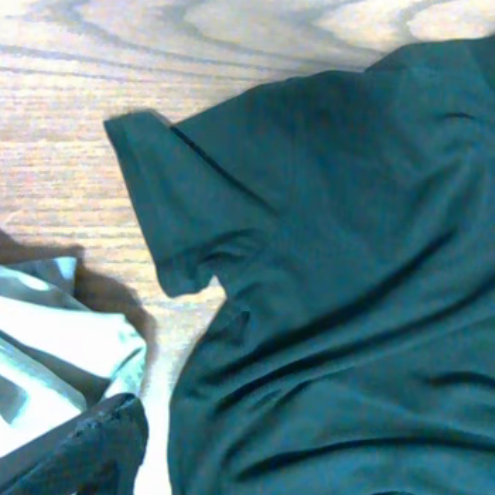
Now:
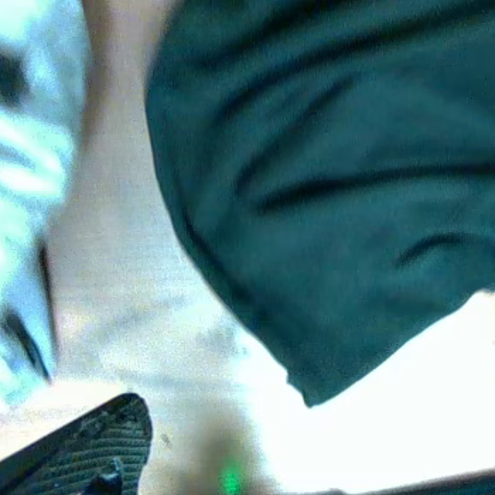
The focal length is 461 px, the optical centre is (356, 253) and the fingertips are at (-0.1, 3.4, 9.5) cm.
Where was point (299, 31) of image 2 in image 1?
[273, 357]
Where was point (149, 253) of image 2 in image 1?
out of view
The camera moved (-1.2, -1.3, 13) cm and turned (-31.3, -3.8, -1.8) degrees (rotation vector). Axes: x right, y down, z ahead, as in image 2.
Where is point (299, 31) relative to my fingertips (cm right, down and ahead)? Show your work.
In image 1: (273, 357)
Lens distortion: small
Without the rotation = (273, 357) rotated by (31.3, 3.8, 1.8) degrees = (304, 96)
Shift in y = 96 - 31 = 65 px
Pixels from centre = 96 - 253 = -157 px
Depth = (focal length * move down - pixels from centre * move ahead) / shift = (461 * (-1.3) - (-157) * 13) / 65 = (-599.3 - (-2041)) / 65 = 1441.7 / 65 = 22.2 cm
Right of the camera = (x - centre x) * depth / focal length = (299 - 356) * 22.2 / 461 = -2.7 cm
Down from the camera = (y - centre y) * depth / focal length = (31 - 253) * 22.2 / 461 = -10.7 cm
From the fingertips = (right, down, depth) - fingertips = (-2.7, -10.7, 22.2) - (-0.1, 3.4, 9.5) = (-2.6, -14.1, 12.7) cm
Is that point where the fingertips would close? no
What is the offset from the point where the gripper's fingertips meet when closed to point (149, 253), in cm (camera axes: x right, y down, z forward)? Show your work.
In image 1: out of view, so can't triangulate
Estimated depth: about 26.6 cm
Right of the camera: about -12.1 cm
Down from the camera: about 0.0 cm
From the fingertips = (right, down, depth) - fingertips = (-12.1, 0.0, 26.6) - (-0.1, 3.4, 9.5) = (-12.0, -3.4, 17.1) cm
Is that point where the fingertips would close? no
